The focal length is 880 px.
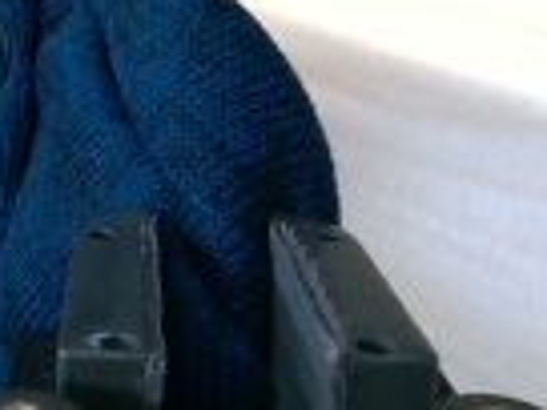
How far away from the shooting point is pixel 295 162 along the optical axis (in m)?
0.134

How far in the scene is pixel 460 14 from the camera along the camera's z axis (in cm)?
28.9

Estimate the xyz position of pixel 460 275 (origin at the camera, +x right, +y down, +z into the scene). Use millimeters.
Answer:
(48, 19, 244)

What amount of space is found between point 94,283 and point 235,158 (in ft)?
0.135

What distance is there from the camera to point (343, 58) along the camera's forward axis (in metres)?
0.302

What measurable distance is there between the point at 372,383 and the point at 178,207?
0.052 metres

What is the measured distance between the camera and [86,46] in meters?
0.151

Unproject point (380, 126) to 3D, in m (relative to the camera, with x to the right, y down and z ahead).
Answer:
(0.031, -0.024, 0.281)

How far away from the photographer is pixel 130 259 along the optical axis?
0.310 feet

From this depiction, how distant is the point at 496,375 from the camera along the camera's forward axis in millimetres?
226

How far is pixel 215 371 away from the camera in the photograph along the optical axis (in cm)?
11.4

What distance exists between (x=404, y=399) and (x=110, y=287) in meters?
0.030

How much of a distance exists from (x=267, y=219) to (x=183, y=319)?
2.0cm

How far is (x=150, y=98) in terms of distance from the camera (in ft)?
0.441

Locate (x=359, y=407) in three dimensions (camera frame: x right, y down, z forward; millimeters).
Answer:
(7, 18, 79)

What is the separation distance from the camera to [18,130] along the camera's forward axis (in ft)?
0.503

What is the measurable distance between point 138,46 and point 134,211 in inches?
1.41
